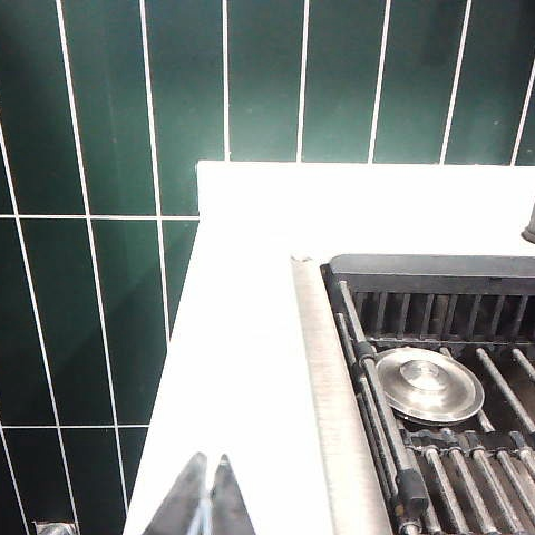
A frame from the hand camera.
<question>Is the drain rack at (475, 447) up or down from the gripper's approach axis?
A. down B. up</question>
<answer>A</answer>
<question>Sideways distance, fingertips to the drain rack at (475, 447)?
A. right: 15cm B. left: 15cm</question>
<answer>A</answer>
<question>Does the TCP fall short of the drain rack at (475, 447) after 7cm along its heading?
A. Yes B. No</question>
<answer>A</answer>
